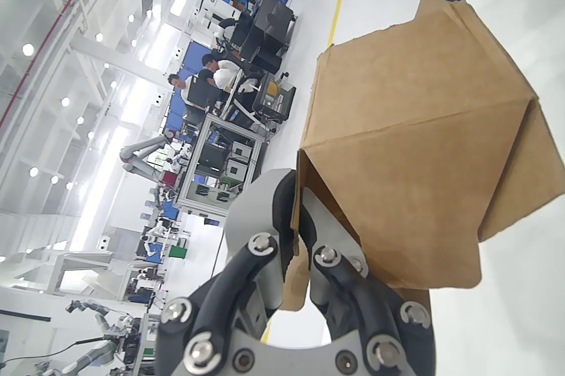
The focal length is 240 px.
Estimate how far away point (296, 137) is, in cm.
263.9
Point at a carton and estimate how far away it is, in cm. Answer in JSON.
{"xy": [416, 124], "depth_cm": 8.6}
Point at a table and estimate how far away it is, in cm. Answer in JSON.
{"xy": [537, 328], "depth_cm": 25.1}
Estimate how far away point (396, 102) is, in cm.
9.3
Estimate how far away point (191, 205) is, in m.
2.80
